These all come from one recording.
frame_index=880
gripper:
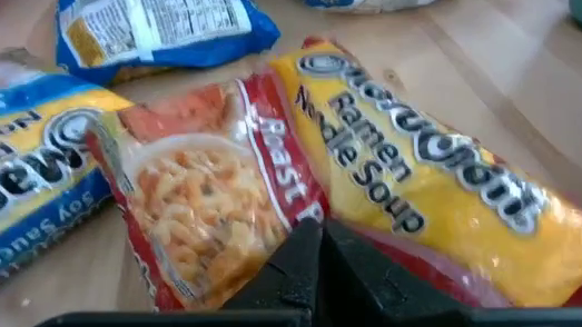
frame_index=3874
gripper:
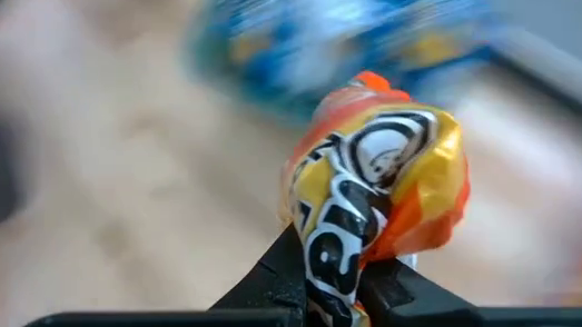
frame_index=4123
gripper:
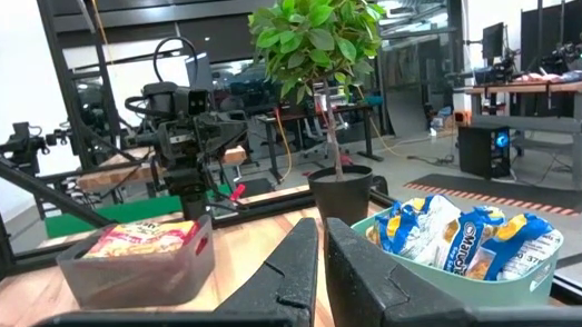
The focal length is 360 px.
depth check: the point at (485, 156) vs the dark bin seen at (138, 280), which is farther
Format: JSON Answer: {"estimate": "point at (485, 156)"}
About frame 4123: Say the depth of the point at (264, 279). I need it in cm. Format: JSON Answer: {"estimate_cm": 6.9}
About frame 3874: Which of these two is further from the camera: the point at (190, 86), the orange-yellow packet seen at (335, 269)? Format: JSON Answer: {"estimate": "point at (190, 86)"}
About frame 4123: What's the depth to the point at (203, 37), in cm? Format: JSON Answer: {"estimate_cm": 446.7}
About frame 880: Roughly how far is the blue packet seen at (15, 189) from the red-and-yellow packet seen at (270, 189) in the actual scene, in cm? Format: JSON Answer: {"estimate_cm": 8.3}
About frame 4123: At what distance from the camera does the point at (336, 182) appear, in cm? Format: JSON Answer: {"estimate_cm": 59.6}
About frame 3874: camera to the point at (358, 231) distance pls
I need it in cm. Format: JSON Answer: {"estimate_cm": 7.3}
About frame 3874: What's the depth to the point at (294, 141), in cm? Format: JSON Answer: {"estimate_cm": 31.6}
